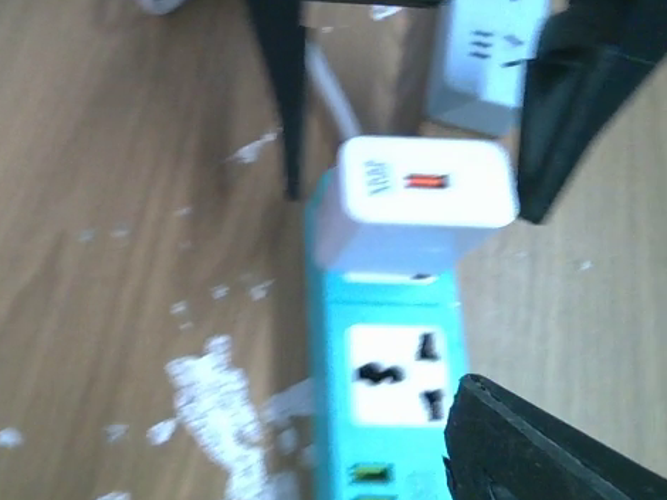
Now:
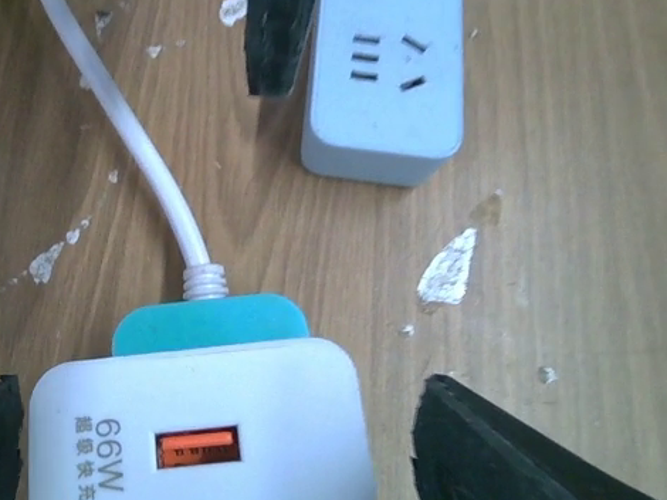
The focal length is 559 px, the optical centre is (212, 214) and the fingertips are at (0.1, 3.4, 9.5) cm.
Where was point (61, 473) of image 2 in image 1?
[359, 182]
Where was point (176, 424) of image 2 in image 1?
[416, 170]
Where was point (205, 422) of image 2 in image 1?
[431, 172]
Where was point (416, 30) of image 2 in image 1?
[515, 32]
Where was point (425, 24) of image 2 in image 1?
[521, 30]
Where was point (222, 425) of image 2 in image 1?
[440, 174]
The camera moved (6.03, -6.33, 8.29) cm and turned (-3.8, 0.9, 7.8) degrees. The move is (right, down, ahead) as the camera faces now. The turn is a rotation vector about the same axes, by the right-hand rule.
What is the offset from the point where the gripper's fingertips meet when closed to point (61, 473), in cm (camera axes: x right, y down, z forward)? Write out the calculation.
Same point in image 1: (359, 182)
Lens distortion: small
Corrected for the turn = (359, 182) rotated by (3.8, -0.9, -7.8) degrees = (342, 126)
Shift in y = 126 − 473 = -347 px
Pixels from centre = 126 − 214 = -88 px
Depth = (focal length × move down − pixels from centre × move ahead) ÷ shift = (559 × (-6.33) − (-88) × 8.29) ÷ (-347) = (-3538.47 − (-729.52)) ÷ (-347) = -2808.95 ÷ (-347) = 8.1 cm
Right of the camera = (x − centre x) × depth ÷ focal length = (61 − 212) × 8.1 ÷ 559 = -2.2 cm
Down from the camera = (y − centre y) × depth ÷ focal length = (473 − 214) × 8.1 ÷ 559 = 3.8 cm
Offset = (right, down, depth) − fingertips = (-2.2, 3.8, 8.1) − (0.1, 3.4, 9.5) = (-2.3, 0.4, -1.4) cm
Between the fingers? maybe
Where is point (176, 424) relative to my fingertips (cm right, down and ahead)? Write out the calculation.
Same point in image 1: (416, 170)
Lens distortion: small
Corrected for the turn = (416, 170) rotated by (3.8, -0.9, -7.8) degrees = (398, 106)
Shift in y = 106 − 424 = -318 px
Pixels from centre = 106 − 214 = -108 px
Depth = (focal length × move down − pixels from centre × move ahead) ÷ shift = (559 × (-6.33) − (-108) × 8.29) ÷ (-318) = (-3538.47 − (-895.32)) ÷ (-318) = -2643.15 ÷ (-318) = 8.3 cm
Right of the camera = (x − centre x) × depth ÷ focal length = (176 − 212) × 8.3 ÷ 559 = -0.5 cm
Down from the camera = (y − centre y) × depth ÷ focal length = (424 − 214) × 8.3 ÷ 559 = 3.1 cm
Offset = (right, down, depth) − fingertips = (-0.5, 3.1, 8.3) − (0.1, 3.4, 9.5) = (-0.6, -0.3, -1.2) cm
Between the fingers? yes
